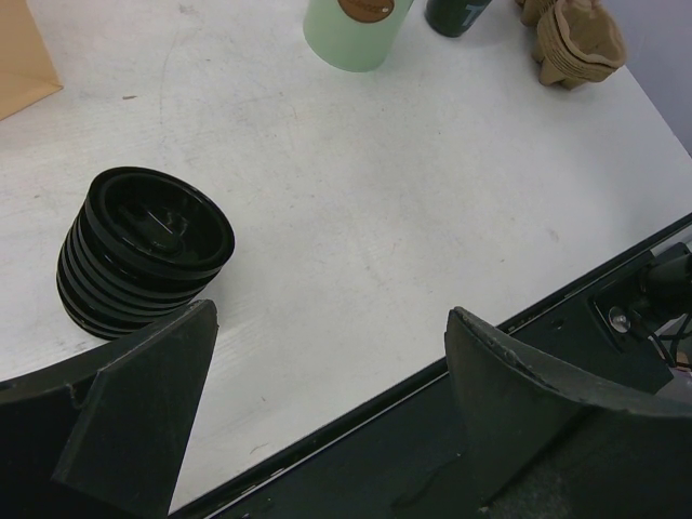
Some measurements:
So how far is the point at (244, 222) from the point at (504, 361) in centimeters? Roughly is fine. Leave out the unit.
33
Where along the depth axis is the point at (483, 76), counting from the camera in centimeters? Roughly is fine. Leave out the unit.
55
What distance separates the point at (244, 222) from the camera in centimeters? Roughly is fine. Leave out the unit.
39
